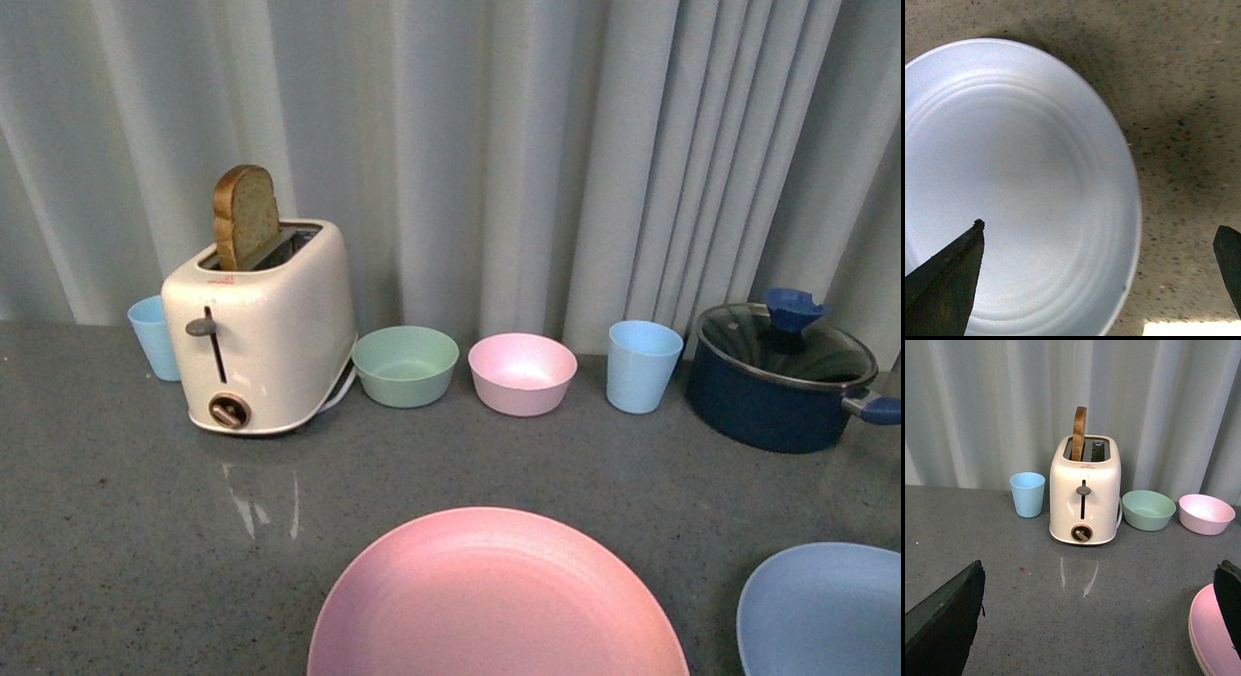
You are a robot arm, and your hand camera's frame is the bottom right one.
* **distance camera to the toaster @ <1085, 498>:** 48.7 centimeters
